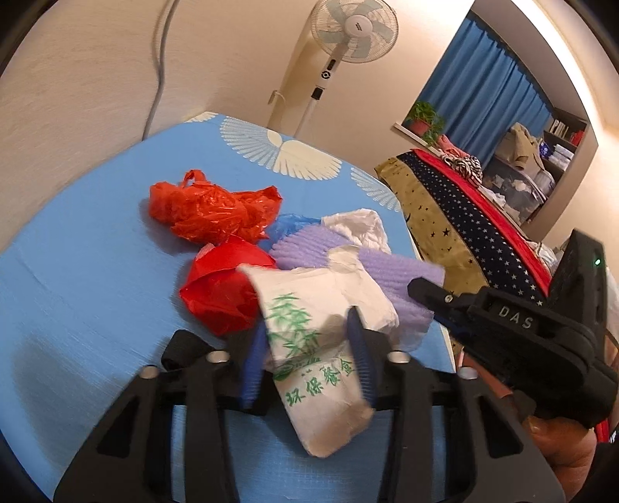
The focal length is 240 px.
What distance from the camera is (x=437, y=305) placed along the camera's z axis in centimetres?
14.5

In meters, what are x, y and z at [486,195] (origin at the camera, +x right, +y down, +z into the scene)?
(1.518, -0.497, 1.592)

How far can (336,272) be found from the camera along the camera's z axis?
0.470 ft

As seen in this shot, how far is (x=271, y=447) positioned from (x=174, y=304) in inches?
4.56

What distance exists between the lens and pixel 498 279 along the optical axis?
0.397 m

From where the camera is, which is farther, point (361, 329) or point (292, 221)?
point (292, 221)

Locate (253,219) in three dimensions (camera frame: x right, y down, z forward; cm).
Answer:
(-5.0, -3.0, 20.7)

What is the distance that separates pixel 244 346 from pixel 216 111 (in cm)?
61.5

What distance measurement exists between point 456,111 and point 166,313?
2562 mm

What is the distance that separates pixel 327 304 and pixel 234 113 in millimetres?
764

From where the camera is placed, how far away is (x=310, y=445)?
9.9cm

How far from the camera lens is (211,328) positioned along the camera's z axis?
0.475ft

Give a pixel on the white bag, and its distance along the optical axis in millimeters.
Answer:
(320, 348), 113 millimeters

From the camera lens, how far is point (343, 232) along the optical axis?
23.9cm

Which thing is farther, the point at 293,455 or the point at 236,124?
the point at 236,124

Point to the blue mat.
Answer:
[77, 279]

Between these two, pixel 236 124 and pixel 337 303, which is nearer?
pixel 337 303

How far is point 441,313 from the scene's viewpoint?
14.4cm

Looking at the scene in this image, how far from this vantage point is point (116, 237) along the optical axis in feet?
0.505
